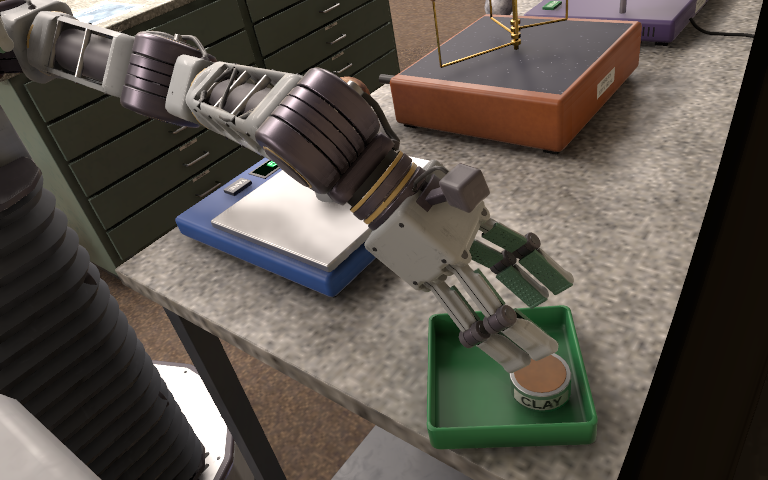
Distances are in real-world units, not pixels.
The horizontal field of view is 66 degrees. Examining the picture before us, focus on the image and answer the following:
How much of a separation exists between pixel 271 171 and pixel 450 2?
3.997 meters

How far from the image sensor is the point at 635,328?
587 mm

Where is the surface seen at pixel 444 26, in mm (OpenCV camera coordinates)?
(411, -1452, 4043)

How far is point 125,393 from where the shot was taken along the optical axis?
1.052m

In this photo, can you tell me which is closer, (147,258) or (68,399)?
(147,258)

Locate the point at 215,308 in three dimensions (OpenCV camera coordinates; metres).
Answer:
(-0.205, 0.083, 0.722)

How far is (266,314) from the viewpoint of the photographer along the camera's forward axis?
0.697 metres

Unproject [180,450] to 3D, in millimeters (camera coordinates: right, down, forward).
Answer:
(-405, 418, 1182)

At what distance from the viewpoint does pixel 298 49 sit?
2.499m

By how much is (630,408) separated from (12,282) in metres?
0.822

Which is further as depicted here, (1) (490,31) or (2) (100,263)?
(2) (100,263)

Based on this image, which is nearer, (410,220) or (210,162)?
(410,220)

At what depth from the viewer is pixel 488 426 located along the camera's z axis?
1.618ft

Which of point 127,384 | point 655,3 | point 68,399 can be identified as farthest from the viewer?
point 655,3

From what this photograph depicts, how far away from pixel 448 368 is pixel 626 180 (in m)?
0.389

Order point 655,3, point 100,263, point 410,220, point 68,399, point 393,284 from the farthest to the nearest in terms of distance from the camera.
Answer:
point 100,263 > point 655,3 > point 68,399 > point 393,284 > point 410,220

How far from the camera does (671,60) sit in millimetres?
1053

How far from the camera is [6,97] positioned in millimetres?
1785

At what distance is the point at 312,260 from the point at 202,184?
174.3cm

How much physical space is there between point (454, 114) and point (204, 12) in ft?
5.011

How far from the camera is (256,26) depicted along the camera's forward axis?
2.301 metres

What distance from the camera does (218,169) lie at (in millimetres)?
2334

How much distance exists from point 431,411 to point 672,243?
35.8 cm
